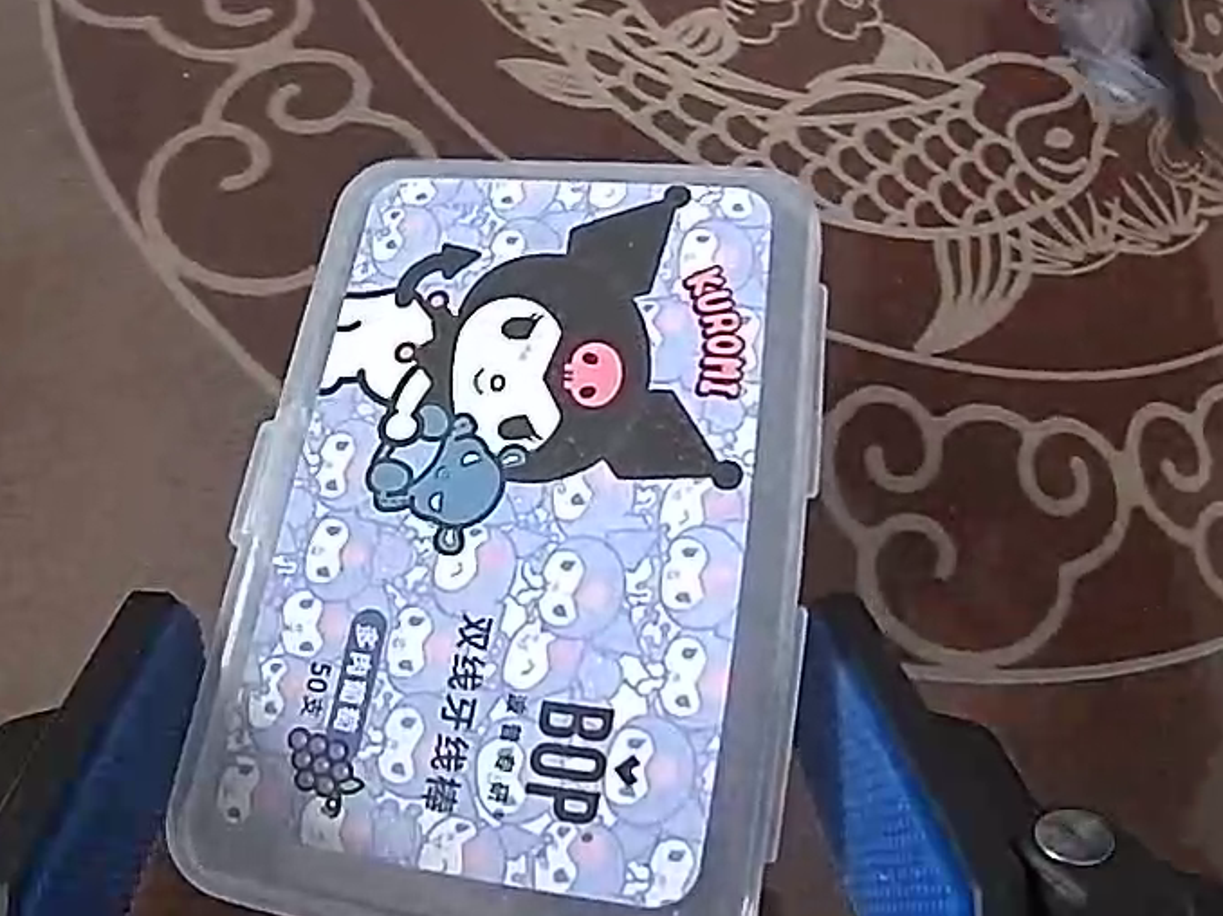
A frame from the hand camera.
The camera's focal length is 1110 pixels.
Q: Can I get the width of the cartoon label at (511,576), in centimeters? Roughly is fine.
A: 5
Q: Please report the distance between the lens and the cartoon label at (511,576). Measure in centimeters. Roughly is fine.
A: 11
